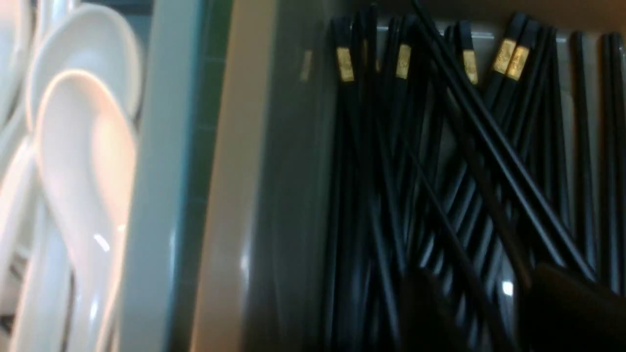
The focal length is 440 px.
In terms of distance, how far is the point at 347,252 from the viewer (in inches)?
7.63

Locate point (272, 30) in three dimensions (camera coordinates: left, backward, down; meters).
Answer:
(0.015, -0.134, -0.046)

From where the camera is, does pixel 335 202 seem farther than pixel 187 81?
Yes

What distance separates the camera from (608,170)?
213 millimetres

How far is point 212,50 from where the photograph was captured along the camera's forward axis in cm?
13.7

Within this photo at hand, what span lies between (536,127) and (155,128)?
0.575 feet

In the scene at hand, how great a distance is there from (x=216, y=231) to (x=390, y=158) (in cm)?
10.7

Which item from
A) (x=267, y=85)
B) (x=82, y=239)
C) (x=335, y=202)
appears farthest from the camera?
(x=335, y=202)

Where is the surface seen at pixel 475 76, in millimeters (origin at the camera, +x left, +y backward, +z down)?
(-73, -213, -52)

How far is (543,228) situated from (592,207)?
29 mm

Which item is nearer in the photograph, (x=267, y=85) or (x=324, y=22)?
(x=267, y=85)

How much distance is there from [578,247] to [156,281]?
176 mm

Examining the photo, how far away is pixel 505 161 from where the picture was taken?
0.662ft

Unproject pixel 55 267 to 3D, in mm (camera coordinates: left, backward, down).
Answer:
(94, -157, 30)

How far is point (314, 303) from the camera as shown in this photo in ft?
0.62

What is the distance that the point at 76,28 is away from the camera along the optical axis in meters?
0.17

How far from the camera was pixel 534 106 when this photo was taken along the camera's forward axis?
0.695 feet

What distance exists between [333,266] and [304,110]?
68 mm

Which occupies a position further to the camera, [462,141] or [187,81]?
[462,141]

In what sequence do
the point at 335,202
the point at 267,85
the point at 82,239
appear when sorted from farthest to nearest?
1. the point at 335,202
2. the point at 82,239
3. the point at 267,85

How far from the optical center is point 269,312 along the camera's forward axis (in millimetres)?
143

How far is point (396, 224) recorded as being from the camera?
0.20 meters

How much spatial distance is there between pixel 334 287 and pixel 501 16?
0.16 m
